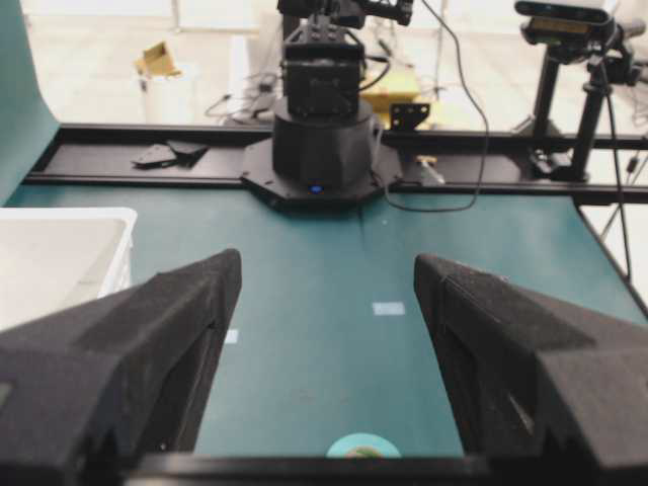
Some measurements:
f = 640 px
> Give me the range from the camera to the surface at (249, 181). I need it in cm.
Around 77.6 cm.
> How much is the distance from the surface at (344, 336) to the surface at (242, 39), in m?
Around 3.394 m.
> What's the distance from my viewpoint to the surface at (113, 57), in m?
Around 3.656 m.
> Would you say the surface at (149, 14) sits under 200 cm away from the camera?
No.
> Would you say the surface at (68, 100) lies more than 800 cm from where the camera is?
No.
